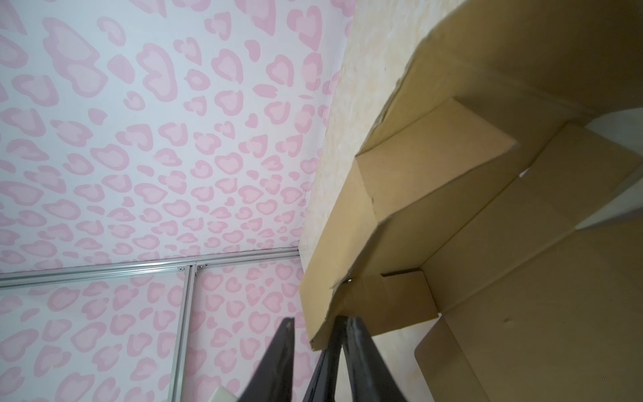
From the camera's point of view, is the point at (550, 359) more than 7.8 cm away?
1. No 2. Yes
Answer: 2. Yes
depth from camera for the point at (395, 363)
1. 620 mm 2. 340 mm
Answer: 2. 340 mm
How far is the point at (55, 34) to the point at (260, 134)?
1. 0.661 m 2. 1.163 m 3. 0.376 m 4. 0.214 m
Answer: 3. 0.376 m
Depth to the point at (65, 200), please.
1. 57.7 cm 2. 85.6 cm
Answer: 1. 57.7 cm
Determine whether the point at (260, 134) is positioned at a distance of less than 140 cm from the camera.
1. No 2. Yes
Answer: 2. Yes
